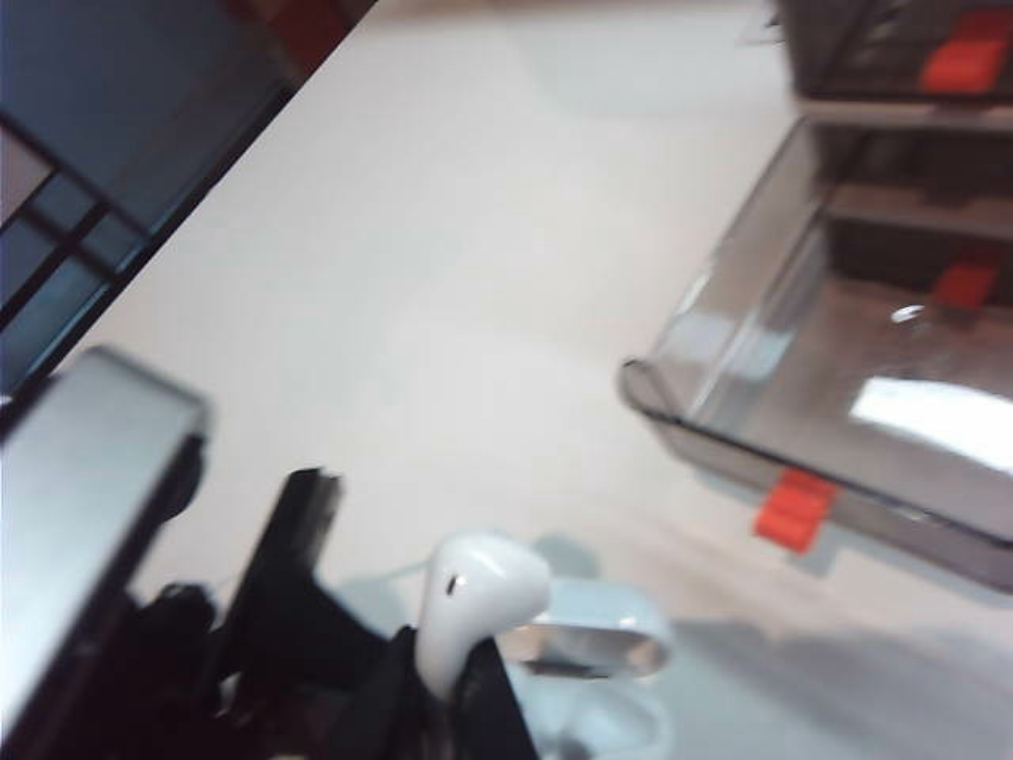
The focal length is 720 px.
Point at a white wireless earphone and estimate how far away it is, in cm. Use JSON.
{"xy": [474, 602], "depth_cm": 9.0}
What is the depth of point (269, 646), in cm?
15.5
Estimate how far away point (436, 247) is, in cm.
50.4
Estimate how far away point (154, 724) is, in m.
0.149
